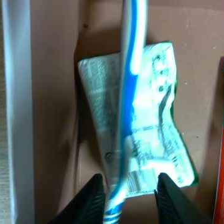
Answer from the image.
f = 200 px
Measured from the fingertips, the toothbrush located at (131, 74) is 0.05 m away.
